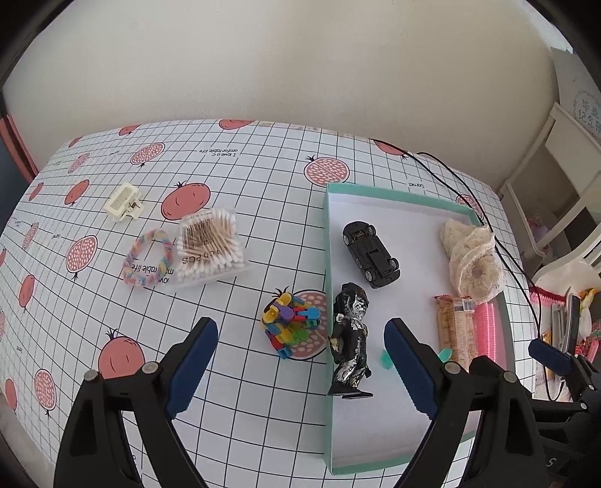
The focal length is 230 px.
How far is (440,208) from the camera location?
27.6 centimetres

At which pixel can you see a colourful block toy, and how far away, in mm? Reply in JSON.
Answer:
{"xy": [289, 327], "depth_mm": 179}

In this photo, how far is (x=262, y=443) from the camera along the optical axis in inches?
5.92

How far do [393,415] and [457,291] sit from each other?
0.153 metres

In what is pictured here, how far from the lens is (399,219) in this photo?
0.893ft

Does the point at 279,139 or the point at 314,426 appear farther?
the point at 279,139

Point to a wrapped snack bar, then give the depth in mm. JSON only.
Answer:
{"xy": [455, 330], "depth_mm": 184}

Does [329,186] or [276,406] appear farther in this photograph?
[329,186]

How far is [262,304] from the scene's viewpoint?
0.703 ft

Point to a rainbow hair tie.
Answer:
(148, 259)

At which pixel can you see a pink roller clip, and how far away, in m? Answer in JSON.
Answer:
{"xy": [486, 330], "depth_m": 0.186}

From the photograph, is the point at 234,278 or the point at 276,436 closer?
the point at 276,436

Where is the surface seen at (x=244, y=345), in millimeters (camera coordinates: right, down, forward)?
(-50, 78, 194)

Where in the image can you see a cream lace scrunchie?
(473, 259)

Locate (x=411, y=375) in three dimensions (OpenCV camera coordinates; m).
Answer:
(0.046, 0.048, 0.077)

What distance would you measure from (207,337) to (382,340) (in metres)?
0.164

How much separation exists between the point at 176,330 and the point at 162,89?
1.769 feet

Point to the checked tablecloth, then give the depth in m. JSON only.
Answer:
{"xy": [233, 394], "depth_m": 0.171}

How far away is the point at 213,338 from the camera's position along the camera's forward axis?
0.341ft

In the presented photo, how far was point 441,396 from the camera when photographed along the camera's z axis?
0.188 feet

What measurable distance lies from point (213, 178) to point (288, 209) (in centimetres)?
12.1

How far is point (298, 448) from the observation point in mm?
151

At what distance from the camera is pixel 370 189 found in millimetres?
260
